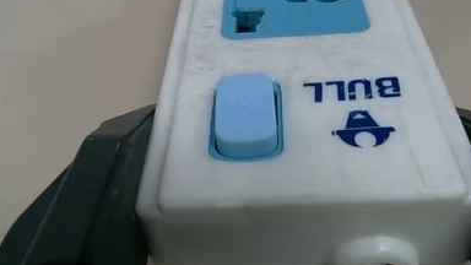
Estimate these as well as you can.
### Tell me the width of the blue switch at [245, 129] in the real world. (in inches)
0.4 inches.

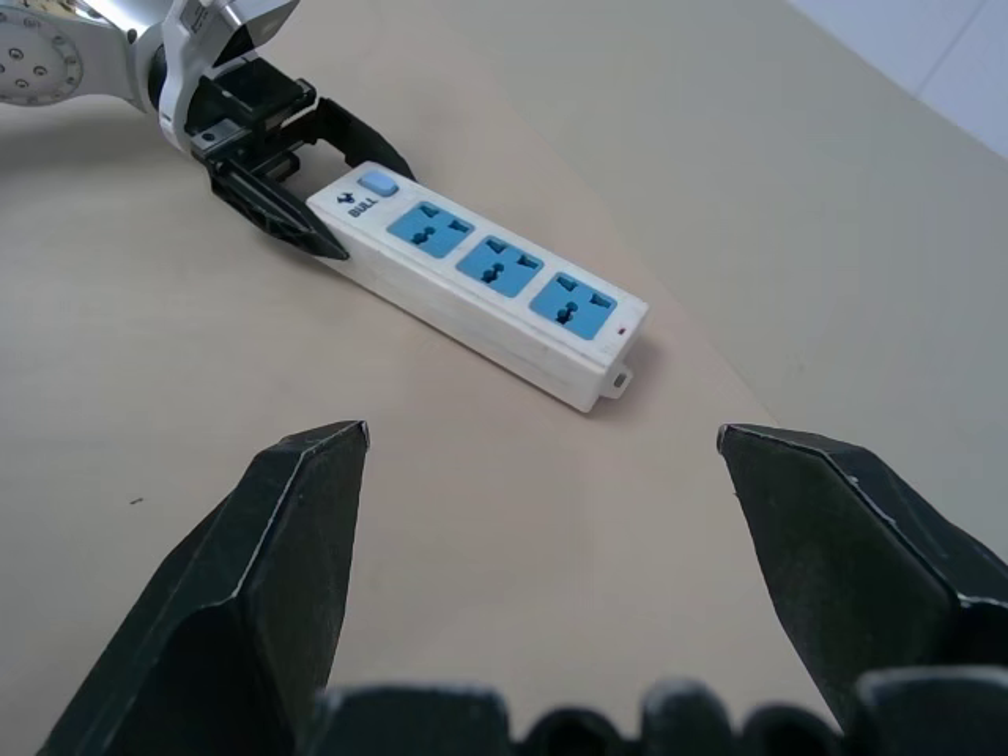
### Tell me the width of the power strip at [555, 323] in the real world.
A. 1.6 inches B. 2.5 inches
B

